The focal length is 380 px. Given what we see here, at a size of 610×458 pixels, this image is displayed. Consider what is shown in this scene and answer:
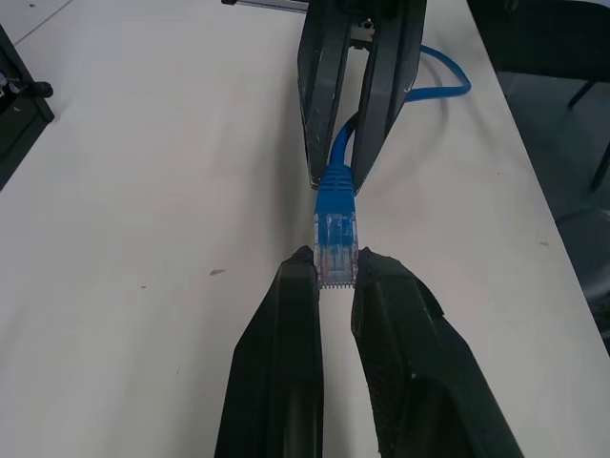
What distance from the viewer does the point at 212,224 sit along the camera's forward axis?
0.191 m

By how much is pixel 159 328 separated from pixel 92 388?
0.031 m

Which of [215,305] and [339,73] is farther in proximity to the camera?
[215,305]

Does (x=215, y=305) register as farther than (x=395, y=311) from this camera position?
Yes

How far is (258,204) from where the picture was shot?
200mm

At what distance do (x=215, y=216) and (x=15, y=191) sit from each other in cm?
11.4

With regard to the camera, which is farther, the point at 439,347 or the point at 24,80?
the point at 24,80

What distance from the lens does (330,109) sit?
113mm

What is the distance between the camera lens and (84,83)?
0.266 meters

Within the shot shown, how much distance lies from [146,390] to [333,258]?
96mm

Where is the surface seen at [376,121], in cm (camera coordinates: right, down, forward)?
(2.1, -3.2, 11.0)

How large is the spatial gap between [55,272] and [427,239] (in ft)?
0.587

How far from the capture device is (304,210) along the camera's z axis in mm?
199

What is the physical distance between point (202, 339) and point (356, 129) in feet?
0.335

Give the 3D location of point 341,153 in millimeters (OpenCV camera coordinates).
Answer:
(12, -25, 120)

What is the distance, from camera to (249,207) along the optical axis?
0.651ft

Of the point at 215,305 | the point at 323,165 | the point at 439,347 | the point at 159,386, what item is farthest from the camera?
the point at 215,305

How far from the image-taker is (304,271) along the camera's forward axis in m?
0.083

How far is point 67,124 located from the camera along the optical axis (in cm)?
23.9

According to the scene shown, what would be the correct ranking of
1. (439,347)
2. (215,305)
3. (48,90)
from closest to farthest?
(439,347)
(215,305)
(48,90)

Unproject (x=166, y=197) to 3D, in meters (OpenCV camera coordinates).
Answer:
(-0.075, -0.018, 0.202)

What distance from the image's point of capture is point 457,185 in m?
0.216
